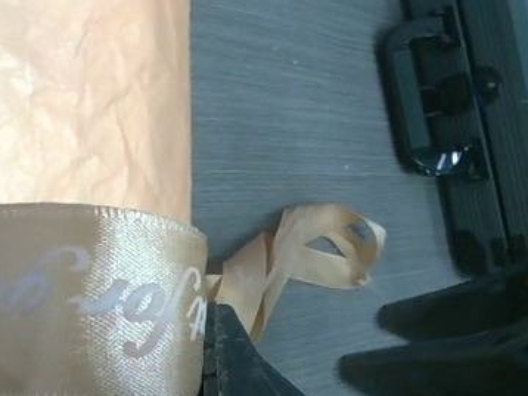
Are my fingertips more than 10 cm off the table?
yes
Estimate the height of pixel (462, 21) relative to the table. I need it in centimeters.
~5.7 cm
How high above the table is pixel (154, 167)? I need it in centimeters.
~4.5 cm
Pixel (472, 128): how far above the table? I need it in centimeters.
~4.6 cm
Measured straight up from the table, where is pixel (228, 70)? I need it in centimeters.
~0.0 cm
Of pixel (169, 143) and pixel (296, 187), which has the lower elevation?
pixel (296, 187)
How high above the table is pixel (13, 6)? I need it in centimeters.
~8.0 cm
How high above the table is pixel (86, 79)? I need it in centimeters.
~6.8 cm
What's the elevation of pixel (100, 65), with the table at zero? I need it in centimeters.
~6.7 cm
